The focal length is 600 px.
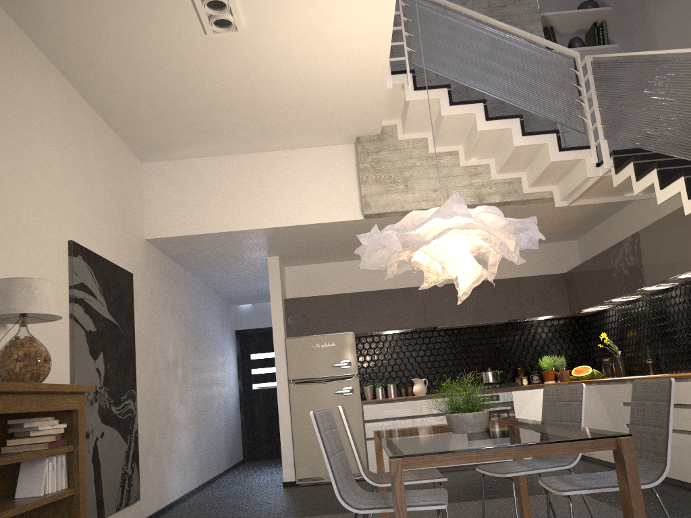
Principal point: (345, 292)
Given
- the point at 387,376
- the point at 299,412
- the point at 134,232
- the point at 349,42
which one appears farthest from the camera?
the point at 387,376

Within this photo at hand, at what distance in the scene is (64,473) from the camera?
3284 mm

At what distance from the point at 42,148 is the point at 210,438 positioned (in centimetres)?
496

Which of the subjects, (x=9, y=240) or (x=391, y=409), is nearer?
(x=9, y=240)

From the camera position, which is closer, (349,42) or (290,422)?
(349,42)

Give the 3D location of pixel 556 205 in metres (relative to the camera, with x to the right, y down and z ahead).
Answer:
(2.08, -0.85, 5.90)

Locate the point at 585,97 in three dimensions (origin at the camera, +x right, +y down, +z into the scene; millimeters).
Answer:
(2060, -1671, 5132)

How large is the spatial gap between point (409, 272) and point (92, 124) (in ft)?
14.2

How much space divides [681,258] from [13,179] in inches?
197

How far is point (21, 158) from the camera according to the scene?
3.80 m

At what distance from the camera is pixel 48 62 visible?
430cm

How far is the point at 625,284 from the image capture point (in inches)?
234

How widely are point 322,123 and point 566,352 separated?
4377mm

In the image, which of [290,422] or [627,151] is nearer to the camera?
[627,151]

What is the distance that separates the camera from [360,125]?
19.1ft

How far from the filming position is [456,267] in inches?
128

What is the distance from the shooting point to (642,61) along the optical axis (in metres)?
4.18

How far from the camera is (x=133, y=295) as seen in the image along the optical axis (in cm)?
562

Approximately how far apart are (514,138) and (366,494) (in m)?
3.44

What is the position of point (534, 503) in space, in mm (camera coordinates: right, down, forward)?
(1484, 1660, 4686)

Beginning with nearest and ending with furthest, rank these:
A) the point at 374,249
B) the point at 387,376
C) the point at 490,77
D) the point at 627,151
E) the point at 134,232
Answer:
1. the point at 374,249
2. the point at 627,151
3. the point at 490,77
4. the point at 134,232
5. the point at 387,376

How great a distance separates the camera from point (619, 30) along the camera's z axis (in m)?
6.33

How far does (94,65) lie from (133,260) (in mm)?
1887
